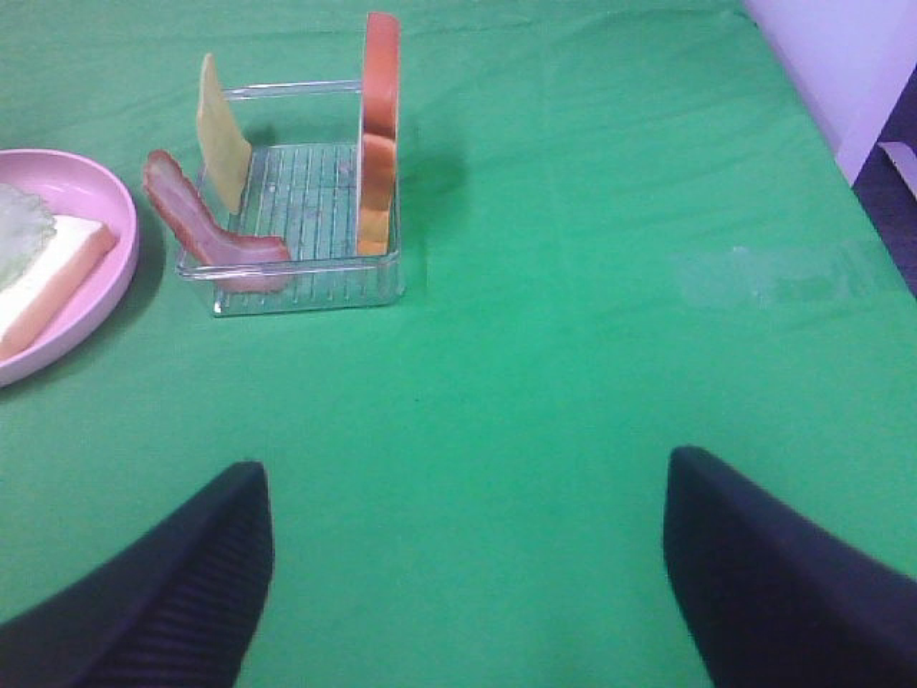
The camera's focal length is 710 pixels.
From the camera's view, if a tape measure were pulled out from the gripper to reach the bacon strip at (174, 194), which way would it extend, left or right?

left

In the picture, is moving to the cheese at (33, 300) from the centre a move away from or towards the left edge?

towards

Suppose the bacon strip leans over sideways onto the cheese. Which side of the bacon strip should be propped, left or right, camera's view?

left

